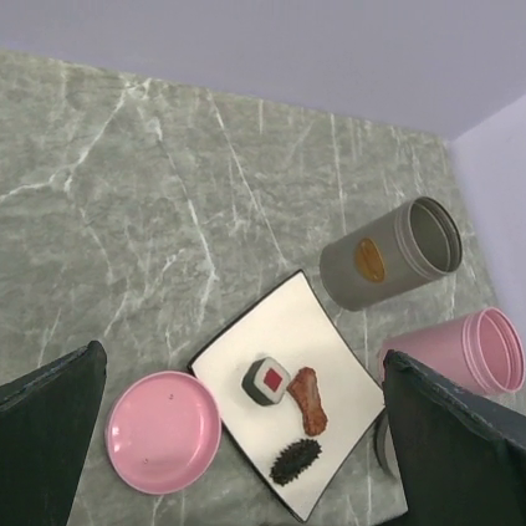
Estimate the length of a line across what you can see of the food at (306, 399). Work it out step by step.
Actual size ≈ 7.6 cm
Opposite edges: (299, 371), (315, 435)
Size in pixels = √((315 - 299)² + (435 - 371)²) = 66 px
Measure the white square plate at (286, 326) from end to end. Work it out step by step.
Actual size ≈ 21.4 cm
Opposite edges: (241, 315), (341, 464)
Size in pixels = √((341 - 241)² + (464 - 315)²) = 179 px
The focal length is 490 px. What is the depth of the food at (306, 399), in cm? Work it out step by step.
Distance = focal length × actual size / size in pixels = 490 × 7.6 / 66 = 56.4 cm
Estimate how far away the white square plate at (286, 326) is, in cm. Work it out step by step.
Distance = focal length × actual size / size in pixels = 490 × 21.4 / 179 = 58.6 cm
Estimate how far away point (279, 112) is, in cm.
72.6
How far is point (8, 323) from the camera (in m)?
0.428
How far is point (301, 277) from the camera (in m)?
0.620
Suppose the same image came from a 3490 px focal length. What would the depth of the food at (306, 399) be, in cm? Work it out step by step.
Distance = focal length × actual size / size in pixels = 3490 × 7.6 / 66 = 401.9 cm
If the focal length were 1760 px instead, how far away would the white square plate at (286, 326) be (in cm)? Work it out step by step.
Distance = focal length × actual size / size in pixels = 1760 × 21.4 / 179 = 210.4 cm
